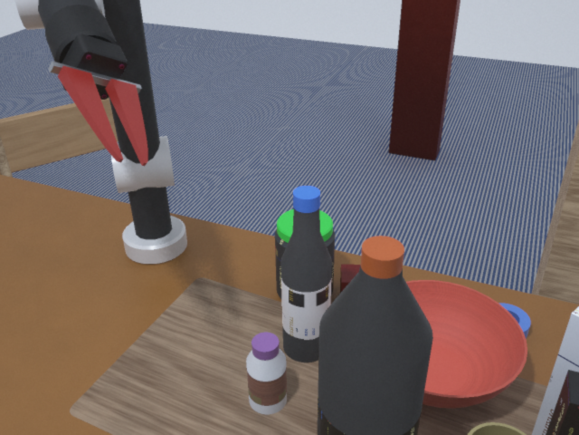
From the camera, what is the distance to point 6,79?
4450mm

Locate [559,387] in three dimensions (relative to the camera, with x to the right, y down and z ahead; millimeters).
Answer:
(271, 170, 589)

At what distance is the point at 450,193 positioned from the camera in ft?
9.658

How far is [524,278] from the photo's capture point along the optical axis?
7.778 ft

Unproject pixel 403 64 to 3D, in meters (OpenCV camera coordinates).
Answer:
(0.586, -0.787, 3.032)

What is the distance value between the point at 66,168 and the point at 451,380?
9.604ft

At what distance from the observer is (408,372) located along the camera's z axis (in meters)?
0.428

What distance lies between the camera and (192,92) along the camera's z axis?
4161 millimetres

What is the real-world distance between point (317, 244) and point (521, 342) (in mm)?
266

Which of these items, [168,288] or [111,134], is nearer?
[111,134]

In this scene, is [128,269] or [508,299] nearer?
[508,299]

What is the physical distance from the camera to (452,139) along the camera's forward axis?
347.2cm

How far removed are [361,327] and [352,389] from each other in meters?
0.052

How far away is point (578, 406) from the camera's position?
461 millimetres

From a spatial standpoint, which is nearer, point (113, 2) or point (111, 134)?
point (111, 134)

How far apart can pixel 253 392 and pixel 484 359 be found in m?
0.288

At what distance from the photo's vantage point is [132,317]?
2.676 feet
